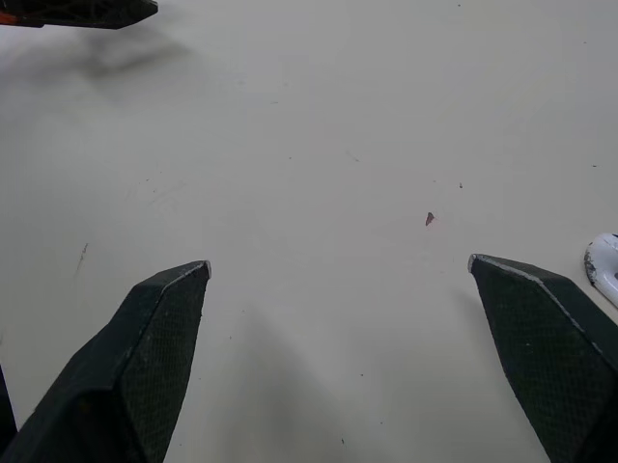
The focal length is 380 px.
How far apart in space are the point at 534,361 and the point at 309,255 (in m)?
0.088

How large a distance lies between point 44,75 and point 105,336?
30.9 centimetres

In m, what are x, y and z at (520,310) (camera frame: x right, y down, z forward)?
(0.044, 0.016, 0.079)

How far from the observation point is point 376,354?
0.386ft

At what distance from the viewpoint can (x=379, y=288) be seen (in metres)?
0.132

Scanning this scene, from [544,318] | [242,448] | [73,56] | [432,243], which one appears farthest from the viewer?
[73,56]

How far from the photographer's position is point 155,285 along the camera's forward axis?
7.7cm

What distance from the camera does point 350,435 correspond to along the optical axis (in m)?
0.106

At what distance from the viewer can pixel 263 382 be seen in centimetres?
11.8

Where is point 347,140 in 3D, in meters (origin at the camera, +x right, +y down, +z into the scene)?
(0.018, -0.045, 0.184)

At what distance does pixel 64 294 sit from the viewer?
158 millimetres

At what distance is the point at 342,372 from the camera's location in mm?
117

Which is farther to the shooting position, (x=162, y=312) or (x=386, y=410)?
(x=386, y=410)

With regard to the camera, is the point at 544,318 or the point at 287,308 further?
the point at 287,308

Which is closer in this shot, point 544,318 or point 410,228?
point 544,318

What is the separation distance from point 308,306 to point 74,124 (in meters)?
0.205

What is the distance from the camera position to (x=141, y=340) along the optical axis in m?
0.063

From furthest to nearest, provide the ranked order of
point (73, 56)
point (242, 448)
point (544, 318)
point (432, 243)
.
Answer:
point (73, 56) > point (432, 243) > point (242, 448) > point (544, 318)

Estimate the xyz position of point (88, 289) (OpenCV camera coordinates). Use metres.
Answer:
(-0.093, 0.024, 0.157)

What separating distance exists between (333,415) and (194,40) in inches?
10.73

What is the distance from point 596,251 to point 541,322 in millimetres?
77

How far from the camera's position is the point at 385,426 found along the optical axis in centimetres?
10.4

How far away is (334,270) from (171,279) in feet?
0.235
